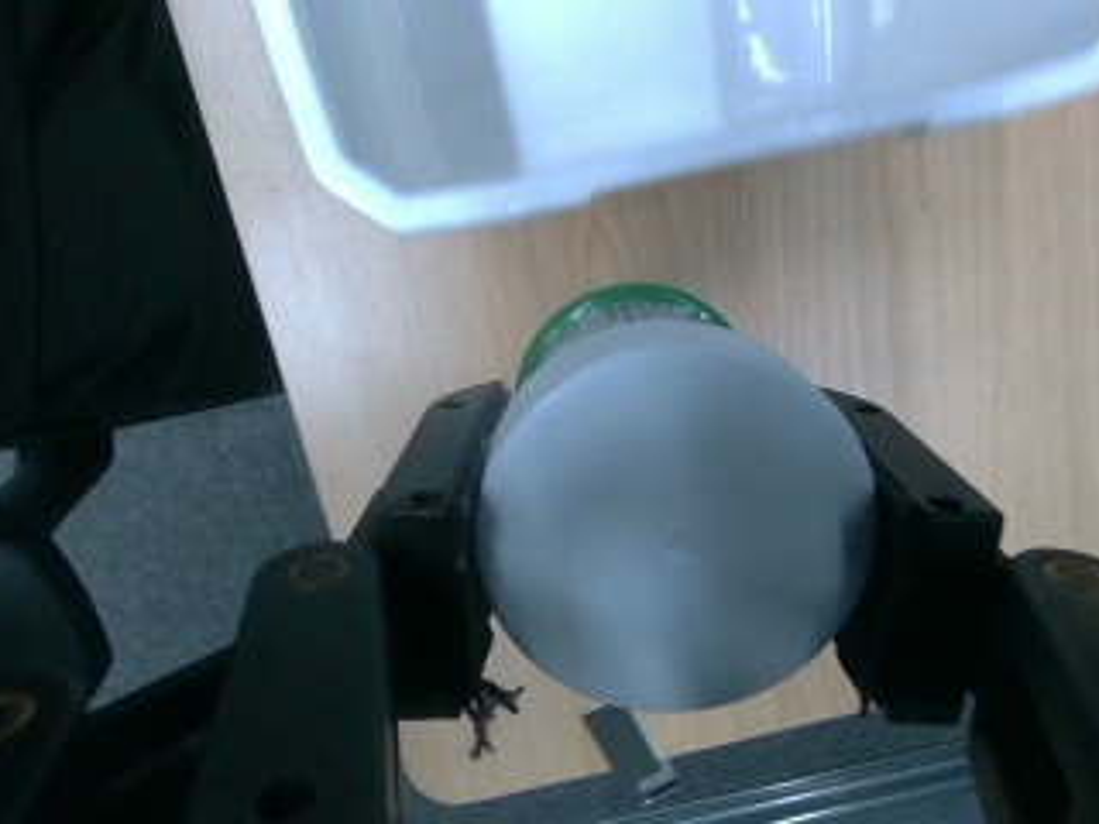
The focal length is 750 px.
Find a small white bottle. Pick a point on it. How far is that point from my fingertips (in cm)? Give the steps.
Where the fingertips would meet: at (634, 454), depth ≈ 11.2 cm
Small white bottle: at (674, 516), depth ≈ 7.8 cm
Ahead = object depth − fingertip depth = 7.8 − 11.2 = -3.4 cm
Right of the fingertips ≈ 0.1 cm
Down from the fingertips ≈ 0.4 cm
Total distance = √(ahead² + right² + down²) = √((-3.4)² + 0.1² + 0.4²) = 3.4 cm
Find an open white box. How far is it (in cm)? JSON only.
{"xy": [571, 190], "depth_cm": 27.3}
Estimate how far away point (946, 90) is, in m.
0.28
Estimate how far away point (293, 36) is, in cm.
24.1
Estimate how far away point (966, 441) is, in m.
0.32
